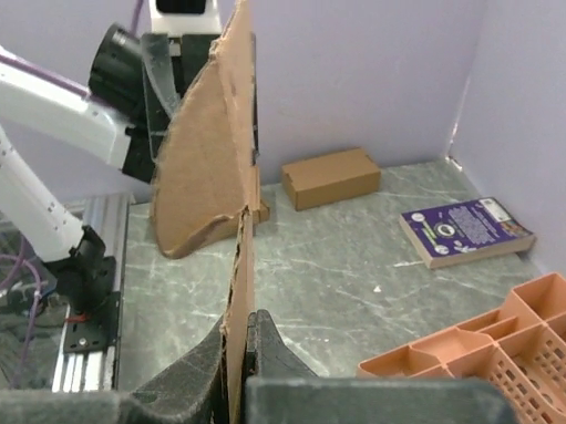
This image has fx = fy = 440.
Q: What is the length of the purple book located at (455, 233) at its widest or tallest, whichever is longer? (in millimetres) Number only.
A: 200
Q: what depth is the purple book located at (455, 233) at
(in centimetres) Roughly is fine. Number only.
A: 79
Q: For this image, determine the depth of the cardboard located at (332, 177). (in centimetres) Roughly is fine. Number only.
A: 87
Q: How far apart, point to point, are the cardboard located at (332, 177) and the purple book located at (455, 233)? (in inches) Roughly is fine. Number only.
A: 10
